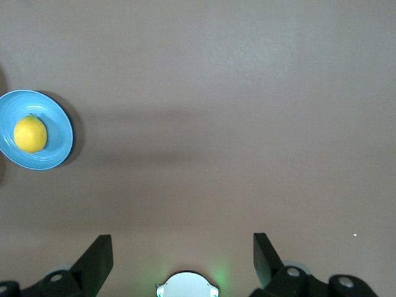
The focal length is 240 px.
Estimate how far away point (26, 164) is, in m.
0.599
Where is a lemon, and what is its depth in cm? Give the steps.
Pixel: (29, 133)
Edges: (20, 149), (40, 120)
Size in pixels = sqrt((40 - 20)**2 + (149 - 120)**2) = 35 px
Real size ~ 7.8 cm
Depth = focal length * real size / size in pixels = 240 * 7.8 / 35 = 53.5 cm
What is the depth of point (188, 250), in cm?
68.7
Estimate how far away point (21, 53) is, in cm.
54.5
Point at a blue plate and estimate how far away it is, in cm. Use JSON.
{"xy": [60, 139], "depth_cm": 58.7}
